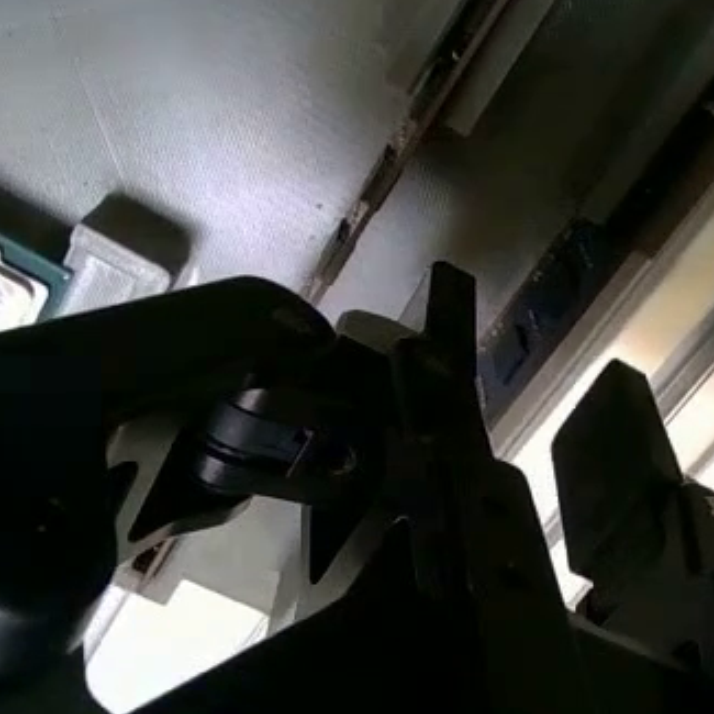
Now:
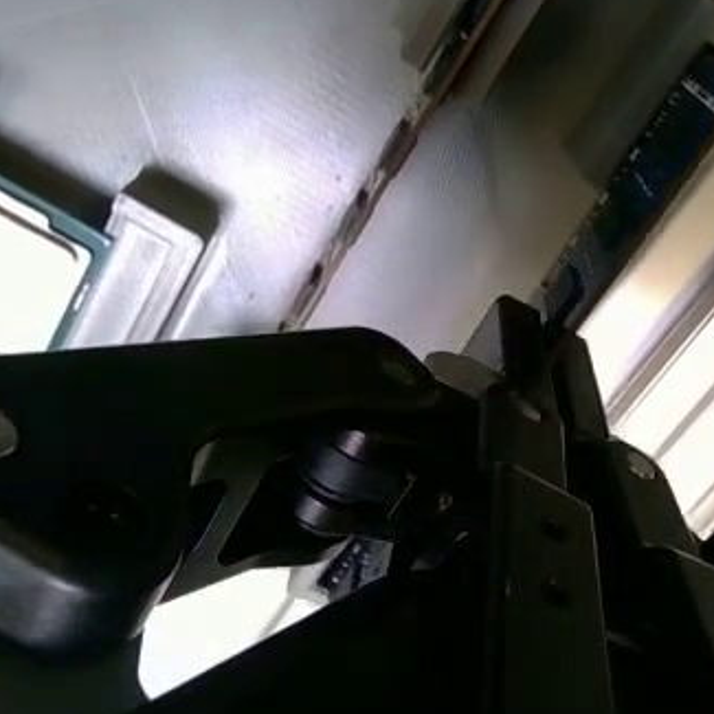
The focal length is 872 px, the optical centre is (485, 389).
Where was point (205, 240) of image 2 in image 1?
[173, 274]
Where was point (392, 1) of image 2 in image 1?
[376, 16]
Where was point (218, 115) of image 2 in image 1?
[187, 139]
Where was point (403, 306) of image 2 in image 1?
hidden
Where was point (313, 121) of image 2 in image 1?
[290, 146]
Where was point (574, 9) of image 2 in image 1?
[576, 27]
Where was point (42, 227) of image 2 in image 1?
out of view
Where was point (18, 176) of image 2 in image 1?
out of view
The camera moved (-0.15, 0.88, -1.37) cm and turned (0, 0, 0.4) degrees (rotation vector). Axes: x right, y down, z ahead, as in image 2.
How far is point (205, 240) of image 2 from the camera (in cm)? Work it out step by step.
Same point in image 1: (173, 274)
Lens distortion: small
Corrected for the turn = (173, 274) rotated by (0, 0, -0.4) degrees = (172, 276)
Parallax in y = 276 − 240 = 36 px
Pixels from centre = 276 − 389 = -113 px
Depth = (focal length × move down − pixels from centre × move ahead) / parallax = (872 × 0.88 − (-113) × (-1.37)) / 36 = (767.36 − 154.81) / 36 = 612.55 / 36 = 17.0 cm
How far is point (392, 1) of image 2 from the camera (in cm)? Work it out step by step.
Same point in image 1: (376, 16)
Lens distortion: small
Corrected for the turn = (376, 16) rotated by (0, 0, -0.4) degrees = (373, 17)
Parallax in x = 373 − 392 = -19 px
Pixels from centre = 373 − 485 = -112 px
Depth = (focal length × move right − pixels from centre × move ahead) / parallax = (872 × (-0.15) − (-112) × (-1.37)) / (-19) = (-130.8 − 153.44) / (-19) = -284.24 / (-19) = 15.0 cm
